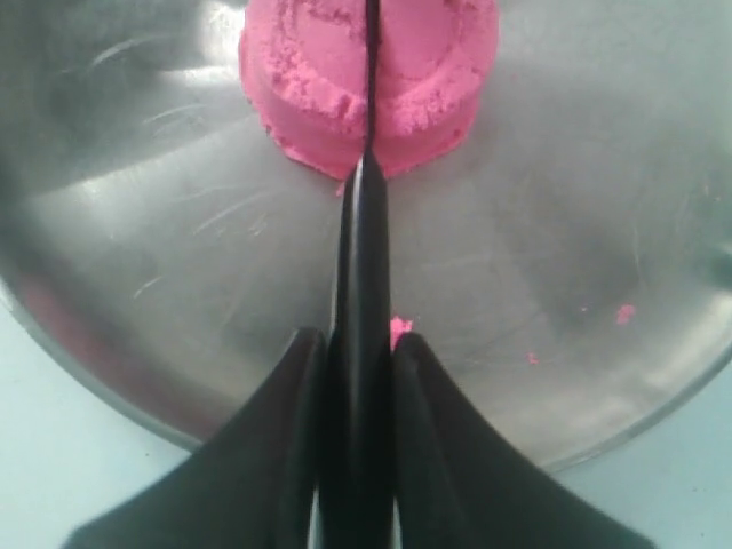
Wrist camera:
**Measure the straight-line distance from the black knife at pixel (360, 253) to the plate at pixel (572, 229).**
0.082 m

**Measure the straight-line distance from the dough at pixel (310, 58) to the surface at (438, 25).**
0.033 m

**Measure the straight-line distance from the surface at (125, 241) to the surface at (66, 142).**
0.036 m

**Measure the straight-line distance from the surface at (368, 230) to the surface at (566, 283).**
0.076 m

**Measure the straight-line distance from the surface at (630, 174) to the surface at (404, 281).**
0.080 m

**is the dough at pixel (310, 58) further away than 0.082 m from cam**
yep

